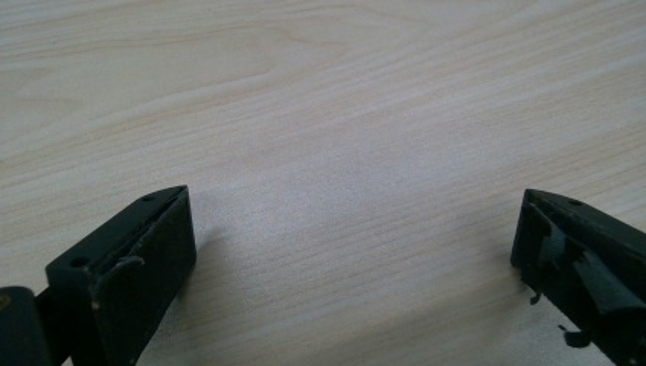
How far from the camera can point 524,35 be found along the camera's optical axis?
0.139 m

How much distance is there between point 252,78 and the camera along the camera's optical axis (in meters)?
0.129

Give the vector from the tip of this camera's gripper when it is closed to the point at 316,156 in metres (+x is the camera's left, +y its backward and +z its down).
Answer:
(0.012, -0.001, -0.017)

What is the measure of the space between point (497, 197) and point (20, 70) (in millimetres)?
187

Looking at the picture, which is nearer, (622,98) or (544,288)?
(544,288)

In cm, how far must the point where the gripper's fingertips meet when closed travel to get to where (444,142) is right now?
4.0

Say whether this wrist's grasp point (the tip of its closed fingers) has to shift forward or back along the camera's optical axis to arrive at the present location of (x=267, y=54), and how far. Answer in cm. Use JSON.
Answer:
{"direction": "forward", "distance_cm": 2.1}

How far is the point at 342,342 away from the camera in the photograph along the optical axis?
8.9 centimetres

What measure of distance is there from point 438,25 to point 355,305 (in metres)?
0.120

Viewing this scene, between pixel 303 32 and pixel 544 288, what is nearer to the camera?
pixel 544 288

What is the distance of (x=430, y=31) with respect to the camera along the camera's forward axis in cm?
14.0

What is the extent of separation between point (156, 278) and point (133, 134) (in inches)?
2.72

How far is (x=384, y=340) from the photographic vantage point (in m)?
0.089

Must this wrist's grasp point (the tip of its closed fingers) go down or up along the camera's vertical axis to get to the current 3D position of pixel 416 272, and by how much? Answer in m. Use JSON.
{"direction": "down", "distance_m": 0.019}

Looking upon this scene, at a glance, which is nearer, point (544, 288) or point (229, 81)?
point (544, 288)

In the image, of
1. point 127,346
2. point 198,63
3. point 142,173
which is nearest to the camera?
point 127,346

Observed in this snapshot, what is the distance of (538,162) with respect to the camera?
11.2cm

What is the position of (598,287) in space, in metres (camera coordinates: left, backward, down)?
(-0.053, -0.063, 0.020)

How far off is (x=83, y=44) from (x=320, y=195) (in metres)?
0.122

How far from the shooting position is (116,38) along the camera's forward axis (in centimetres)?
14.0

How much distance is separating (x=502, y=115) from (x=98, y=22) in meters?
0.173

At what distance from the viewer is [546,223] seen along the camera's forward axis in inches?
2.99

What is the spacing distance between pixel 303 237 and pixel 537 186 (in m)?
0.078

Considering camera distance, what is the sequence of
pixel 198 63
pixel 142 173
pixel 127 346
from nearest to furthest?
pixel 127 346 → pixel 142 173 → pixel 198 63

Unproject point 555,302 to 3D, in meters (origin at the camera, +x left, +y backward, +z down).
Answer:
(-0.052, -0.073, 0.027)

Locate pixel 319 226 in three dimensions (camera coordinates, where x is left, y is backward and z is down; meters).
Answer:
(0.001, -0.103, 0.013)

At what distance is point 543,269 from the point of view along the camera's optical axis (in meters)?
0.077
